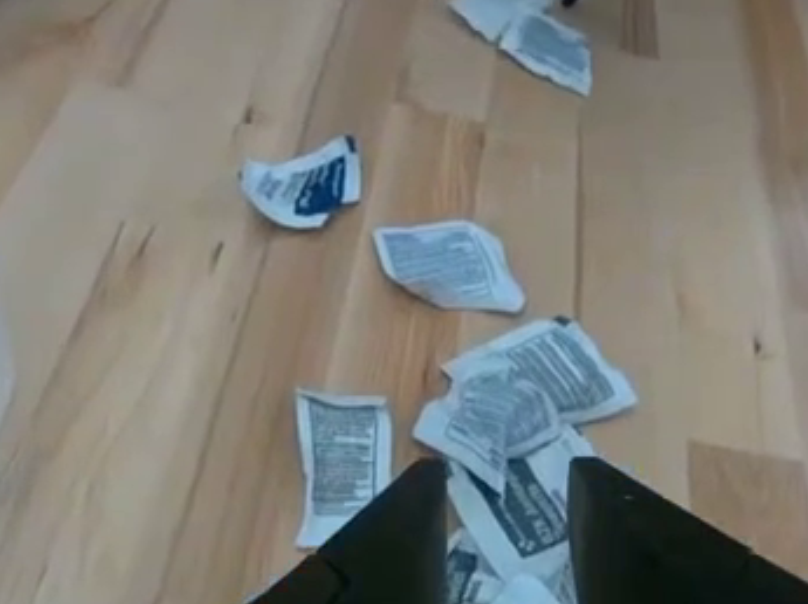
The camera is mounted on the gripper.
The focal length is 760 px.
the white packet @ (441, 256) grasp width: 0.049 m
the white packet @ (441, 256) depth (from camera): 0.290 m
